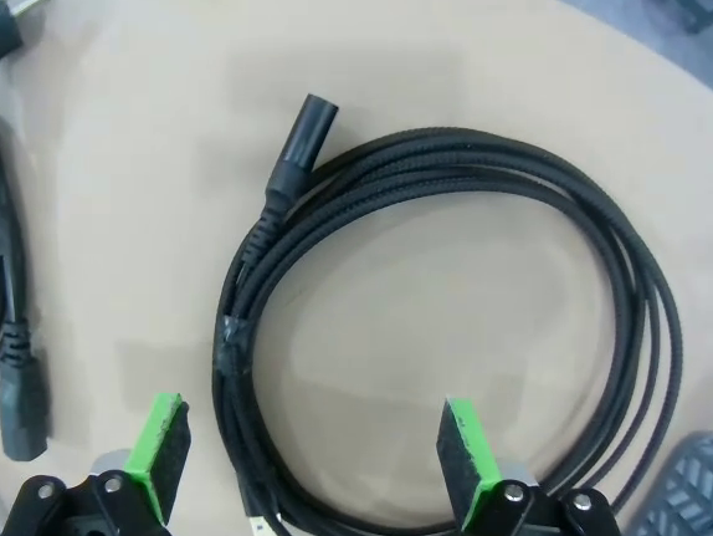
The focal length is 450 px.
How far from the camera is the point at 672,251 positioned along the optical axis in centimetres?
15.4

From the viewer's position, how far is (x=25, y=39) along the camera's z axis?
0.128 meters

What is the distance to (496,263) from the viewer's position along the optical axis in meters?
0.152

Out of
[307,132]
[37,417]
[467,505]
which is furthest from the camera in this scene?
[37,417]

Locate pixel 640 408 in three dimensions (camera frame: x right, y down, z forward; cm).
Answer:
(12.5, 6.0, 16.4)

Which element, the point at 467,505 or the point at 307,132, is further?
the point at 307,132

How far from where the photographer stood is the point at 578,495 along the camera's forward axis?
8.3 cm

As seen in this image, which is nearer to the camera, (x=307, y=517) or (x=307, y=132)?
(x=307, y=132)

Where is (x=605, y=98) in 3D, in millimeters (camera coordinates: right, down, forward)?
(92, -63, 142)

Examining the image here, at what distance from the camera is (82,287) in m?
0.148

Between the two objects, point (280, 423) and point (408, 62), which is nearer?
point (408, 62)

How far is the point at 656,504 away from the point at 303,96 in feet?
0.804

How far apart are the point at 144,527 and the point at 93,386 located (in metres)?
0.100

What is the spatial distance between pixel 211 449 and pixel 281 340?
0.183 feet

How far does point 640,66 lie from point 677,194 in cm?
5.3

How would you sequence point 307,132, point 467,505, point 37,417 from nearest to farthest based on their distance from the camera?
point 467,505, point 307,132, point 37,417

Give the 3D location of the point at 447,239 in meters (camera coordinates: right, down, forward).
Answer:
(0.031, -0.010, 0.149)

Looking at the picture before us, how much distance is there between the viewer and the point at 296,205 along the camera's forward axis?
0.143 metres

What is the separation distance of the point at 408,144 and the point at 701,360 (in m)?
0.168

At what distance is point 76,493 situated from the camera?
8.8 cm

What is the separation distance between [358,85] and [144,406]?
142 millimetres

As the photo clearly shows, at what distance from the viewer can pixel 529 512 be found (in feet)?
0.268

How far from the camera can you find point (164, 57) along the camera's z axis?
13.4 cm
